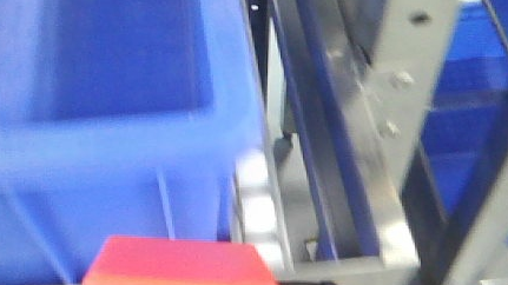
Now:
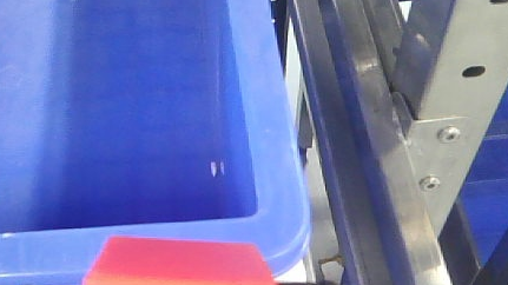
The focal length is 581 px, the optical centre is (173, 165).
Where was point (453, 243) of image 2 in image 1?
[421, 200]
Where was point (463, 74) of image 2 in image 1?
[411, 22]
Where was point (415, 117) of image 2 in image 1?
[371, 65]
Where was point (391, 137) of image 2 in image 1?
[351, 86]
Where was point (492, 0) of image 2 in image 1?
out of view
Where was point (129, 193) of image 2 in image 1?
hidden
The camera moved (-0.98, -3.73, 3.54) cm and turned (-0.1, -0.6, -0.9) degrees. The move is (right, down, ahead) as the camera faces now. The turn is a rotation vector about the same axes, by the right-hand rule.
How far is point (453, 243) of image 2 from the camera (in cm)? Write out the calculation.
Same point in image 1: (421, 200)
Lens distortion: small
Corrected for the turn = (421, 200) rotated by (0.1, 0.6, 0.9) degrees = (428, 203)
Shift in y = 203 − 243 = -40 px
Pixels from centre = 203 − 165 = 38 px
Depth = (focal length × move down − pixels from centre × move ahead) / shift = (581 × (-3.73) − 38 × 3.54) / (-40) = (-2167.13 − 134.52) / (-40) = -2301.65 / (-40) = 57.5 cm
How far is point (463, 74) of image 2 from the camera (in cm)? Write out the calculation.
Same point in image 1: (411, 22)
Lens distortion: small
Corrected for the turn = (411, 22) rotated by (0.1, 0.6, 0.9) degrees = (420, 24)
Shift in y = 24 − 74 = -50 px
Pixels from centre = 24 − 165 = -141 px
Depth = (focal length × move down − pixels from centre × move ahead) / shift = (581 × (-3.73) − (-141) × 3.54) / (-50) = (-2167.13 − (-499.14)) / (-50) = -1667.99 / (-50) = 33.4 cm
